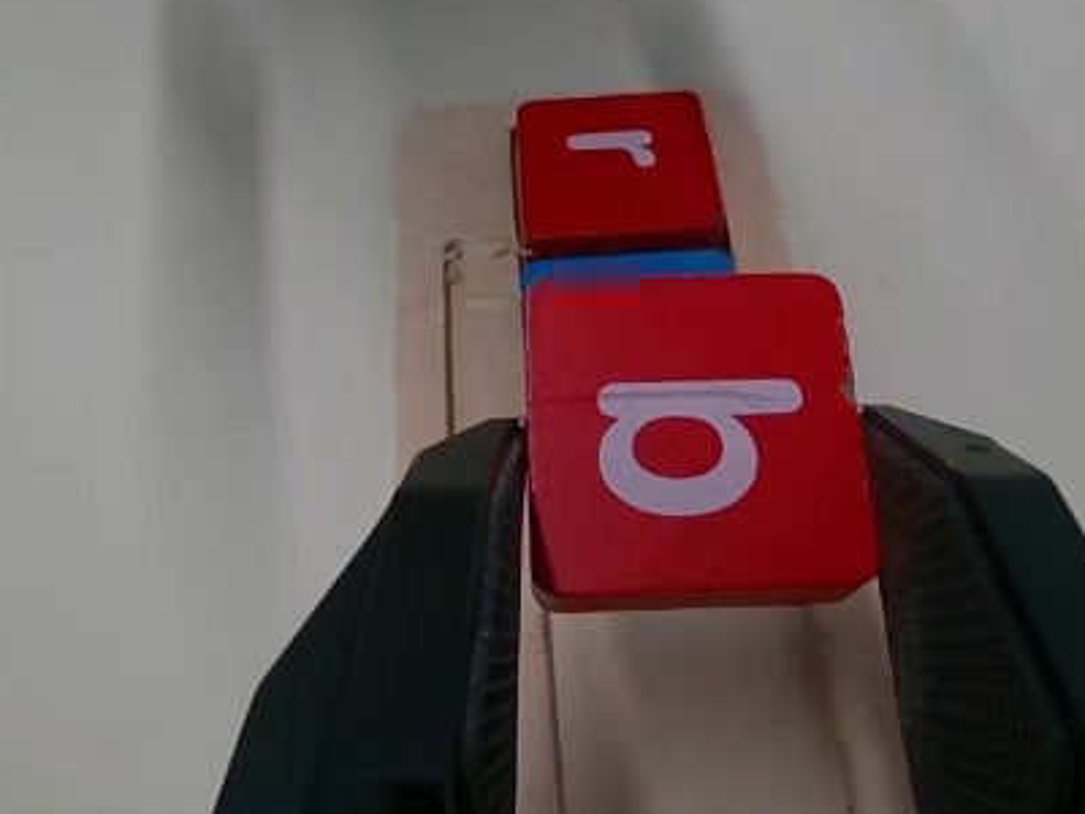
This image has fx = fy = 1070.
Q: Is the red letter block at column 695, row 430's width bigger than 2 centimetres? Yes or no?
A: yes
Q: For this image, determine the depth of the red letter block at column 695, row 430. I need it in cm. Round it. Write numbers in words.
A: ten centimetres
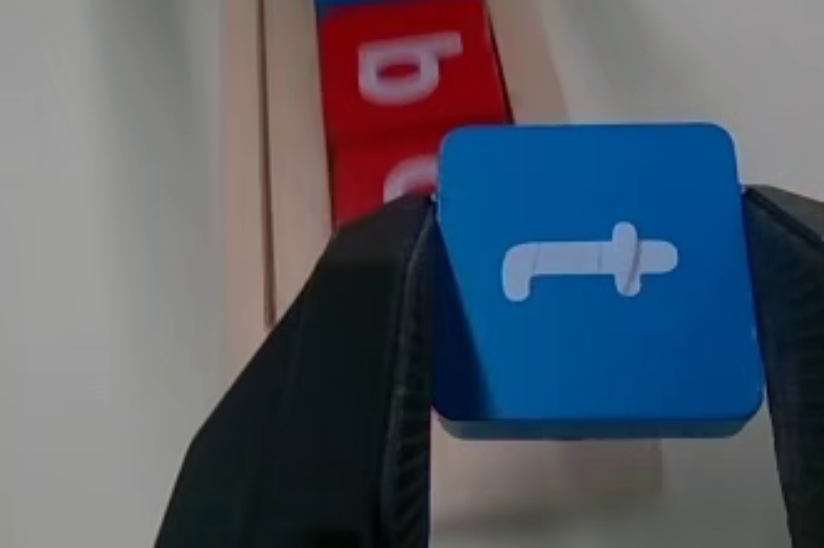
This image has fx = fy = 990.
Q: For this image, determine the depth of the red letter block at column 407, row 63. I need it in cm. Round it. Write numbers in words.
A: eighteen centimetres
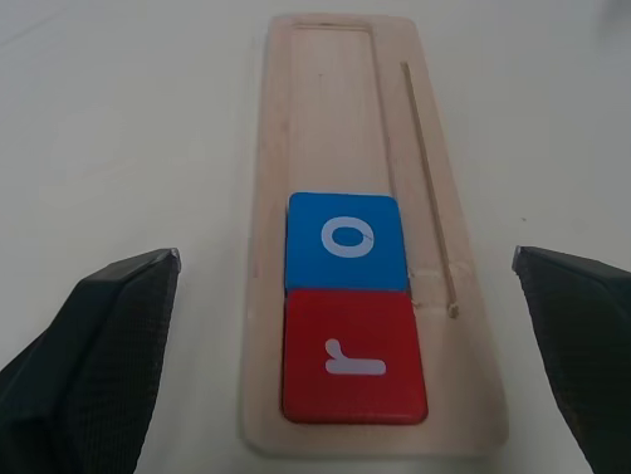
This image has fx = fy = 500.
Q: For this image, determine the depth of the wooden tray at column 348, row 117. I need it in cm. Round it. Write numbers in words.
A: seventeen centimetres
